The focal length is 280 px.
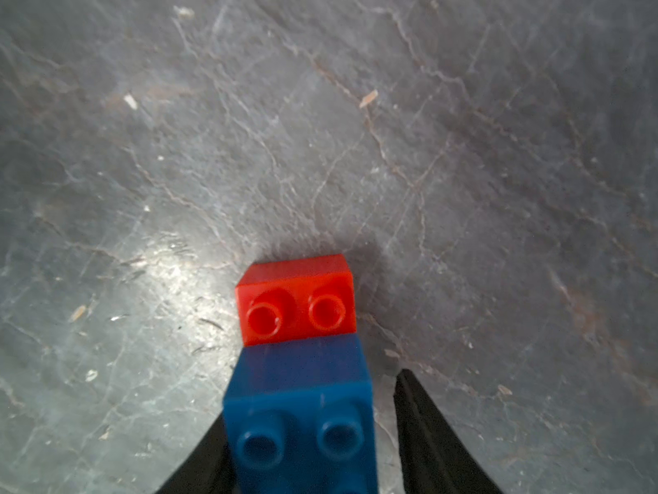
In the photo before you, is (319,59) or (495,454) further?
(495,454)

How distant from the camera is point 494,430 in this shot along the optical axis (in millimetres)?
112

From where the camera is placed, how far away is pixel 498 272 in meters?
0.098

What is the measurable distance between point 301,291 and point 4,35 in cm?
10.5

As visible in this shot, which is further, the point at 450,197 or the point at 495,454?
the point at 495,454

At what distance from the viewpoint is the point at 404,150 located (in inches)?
3.44

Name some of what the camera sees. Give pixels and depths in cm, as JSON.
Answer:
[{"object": "red brick", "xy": [295, 299], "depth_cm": 7.5}, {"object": "dark blue brick", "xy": [301, 385], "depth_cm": 6.1}]

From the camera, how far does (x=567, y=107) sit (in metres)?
0.088

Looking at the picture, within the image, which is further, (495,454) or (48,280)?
(495,454)

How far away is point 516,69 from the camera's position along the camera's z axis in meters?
0.085

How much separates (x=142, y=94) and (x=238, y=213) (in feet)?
0.137

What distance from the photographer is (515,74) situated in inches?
3.34

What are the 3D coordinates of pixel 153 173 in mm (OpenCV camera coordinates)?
(-54, -21, 84)

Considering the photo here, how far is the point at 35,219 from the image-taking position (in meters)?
0.085

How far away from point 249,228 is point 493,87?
0.087m

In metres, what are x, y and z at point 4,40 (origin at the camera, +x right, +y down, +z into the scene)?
(-0.090, -0.053, 0.074)

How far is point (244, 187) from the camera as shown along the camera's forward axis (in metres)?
0.087

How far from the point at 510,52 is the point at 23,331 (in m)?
0.177
